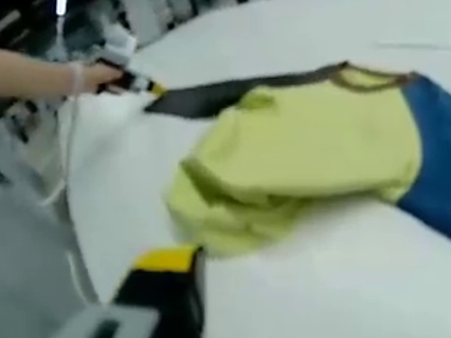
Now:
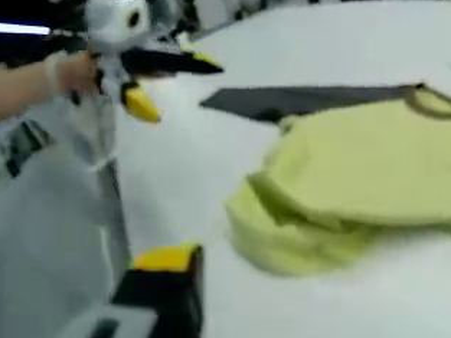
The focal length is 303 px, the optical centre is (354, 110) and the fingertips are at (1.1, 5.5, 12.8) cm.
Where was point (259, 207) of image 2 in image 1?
[195, 193]
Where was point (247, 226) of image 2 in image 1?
[181, 212]
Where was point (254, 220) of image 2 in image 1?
[187, 206]
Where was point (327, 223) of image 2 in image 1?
[255, 200]
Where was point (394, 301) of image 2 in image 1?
[327, 269]
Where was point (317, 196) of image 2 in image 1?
[246, 176]
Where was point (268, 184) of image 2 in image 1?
[198, 170]
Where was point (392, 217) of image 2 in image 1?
[320, 189]
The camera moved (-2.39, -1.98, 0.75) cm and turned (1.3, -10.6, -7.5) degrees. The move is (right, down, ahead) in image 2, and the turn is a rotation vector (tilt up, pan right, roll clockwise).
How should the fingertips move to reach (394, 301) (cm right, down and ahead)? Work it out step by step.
Same point in image 1: (327, 269)
Lens distortion: too large to triangulate
Depth by eye ≈ 19.4 cm
Right of the camera ≈ 3.0 cm
Down from the camera ≈ 14.4 cm
Offset = (right, down, depth) - fingertips = (3.0, 14.4, 19.4) - (1.1, 5.5, 12.8) = (1.9, 8.9, 6.6) cm
If I closed now, would that point be between the fingertips? no
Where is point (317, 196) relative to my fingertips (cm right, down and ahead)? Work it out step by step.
Same point in image 1: (246, 176)
Lens distortion: small
With the camera's turn undone = (246, 176) rotated by (-1.3, 10.6, 7.5) degrees = (298, 169)
Parallax in y = 169 - 196 = -27 px
Pixels from centre = 169 - 110 = 59 px
Depth = (focal length · move down - pixels from centre · move ahead) / parallax = (303 · (-1.98) - 59 · 0.75) / (-27) = (-599.94 - 44.25) / (-27) = -644.19 / (-27) = 23.9 cm
Right of the camera ≈ -3.0 cm
Down from the camera ≈ 7.1 cm
Offset = (right, down, depth) - fingertips = (-3.0, 7.1, 23.9) - (1.1, 5.5, 12.8) = (-4.1, 1.6, 11.1) cm
If I closed now, would that point be between the fingertips? no
